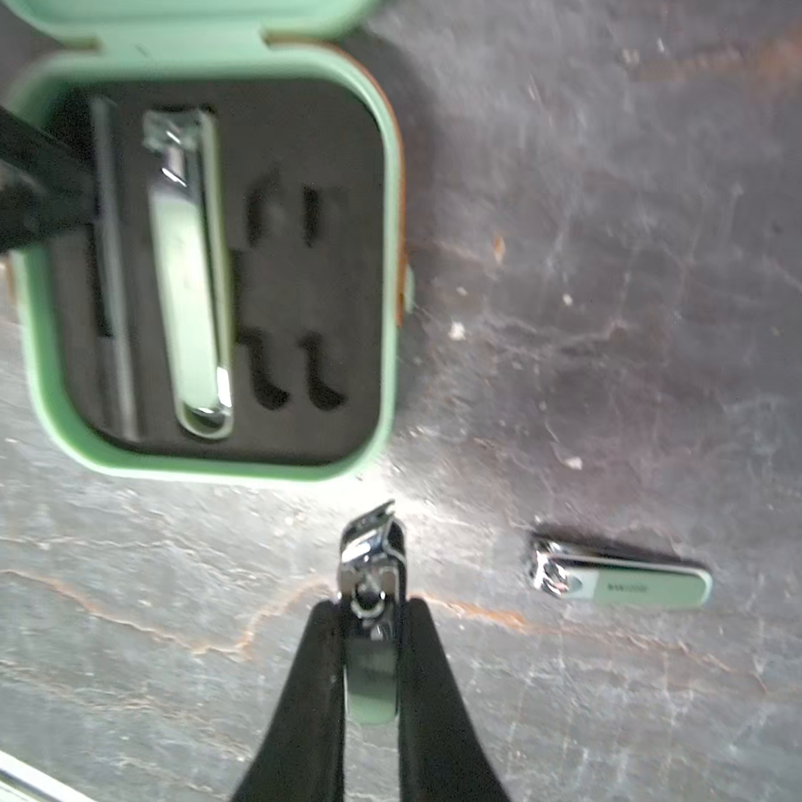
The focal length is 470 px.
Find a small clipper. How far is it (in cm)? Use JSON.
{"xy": [188, 252], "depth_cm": 13.6}
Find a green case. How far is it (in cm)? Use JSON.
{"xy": [142, 24], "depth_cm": 12.7}
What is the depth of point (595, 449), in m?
0.144
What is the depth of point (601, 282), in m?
0.134
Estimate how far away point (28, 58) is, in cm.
13.7
